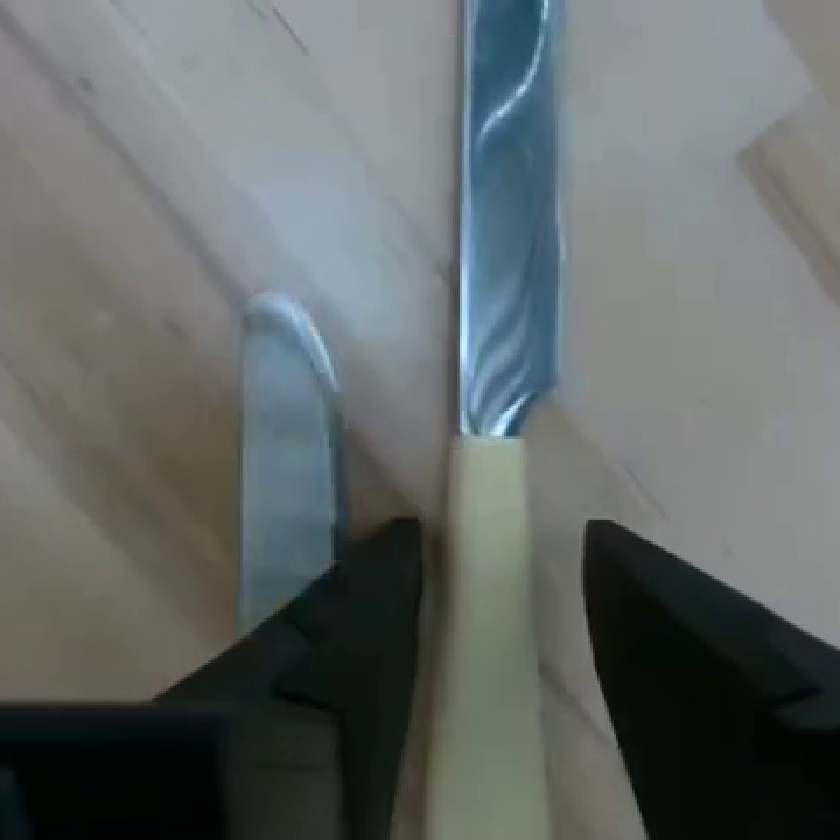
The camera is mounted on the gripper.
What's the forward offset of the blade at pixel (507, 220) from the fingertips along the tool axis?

1.4 centimeters.

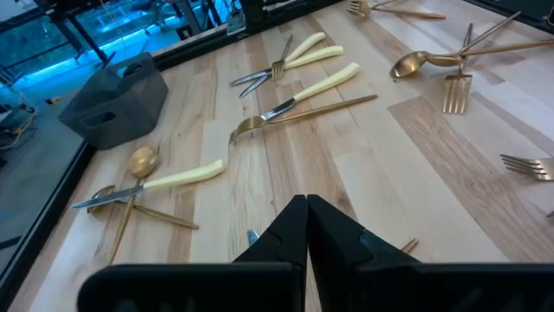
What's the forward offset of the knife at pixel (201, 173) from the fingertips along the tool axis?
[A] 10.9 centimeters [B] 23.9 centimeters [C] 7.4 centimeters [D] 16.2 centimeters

B

